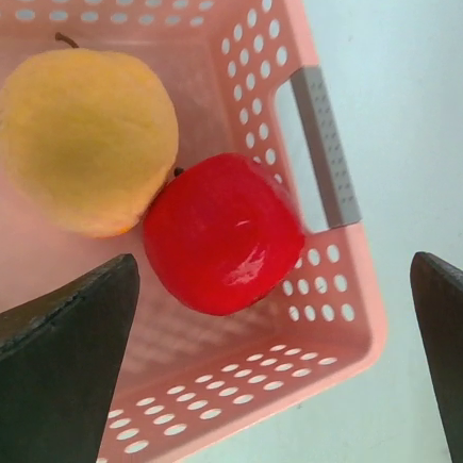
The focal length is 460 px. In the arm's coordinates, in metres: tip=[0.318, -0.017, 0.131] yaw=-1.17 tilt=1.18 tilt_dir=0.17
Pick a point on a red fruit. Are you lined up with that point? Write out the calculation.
Red fruit: pixel (224, 231)
Where the gripper would land, going straight down: (208, 276)
Offset right in the image: about 0.004 m
Offset up in the image: about 0.020 m
Image right, in the arm's axes = (cos(yaw), sin(yaw)) = (cos(-1.17), sin(-1.17)) = (0.390, -0.921)
Image up, in the arm's axes = (-sin(yaw), cos(yaw)) = (0.921, 0.390)
Move = offset right * image right + offset up * image up = 0.004 * (0.390, -0.921) + 0.020 * (0.921, 0.390) = (0.020, 0.004) m
Target = tip + move = (0.318, -0.017) + (0.020, 0.004) = (0.338, -0.013) m
Length of the move = sqrt(0.020^2 + 0.004^2) = 0.02040 m
Lined up (within 0.02 m)? 0.02040 >= 0.02, so no
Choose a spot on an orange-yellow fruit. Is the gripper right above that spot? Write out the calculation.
Orange-yellow fruit: pixel (85, 125)
Where the gripper would land, going straight down: (208, 276)
Offset right in the image: about -0.056 m
Offset up in the image: about 0.058 m
Image right, in the arm's axes = (cos(yaw), sin(yaw)) = (cos(-1.17), sin(-1.17)) = (0.390, -0.921)
Image up, in the arm's axes = (-sin(yaw), cos(yaw)) = (0.921, 0.390)
Move = offset right * image right + offset up * image up = -0.056 * (0.390, -0.921) + 0.058 * (0.921, 0.390) = (0.032, 0.074) m
Target = tip + move = (0.318, -0.017) + (0.032, 0.074) = (0.350, 0.057) m
Length of the move = sqrt(0.032^2 + 0.074^2) = 0.081 m
Lined up (within 0.02 m)? 0.081 >= 0.02, so no
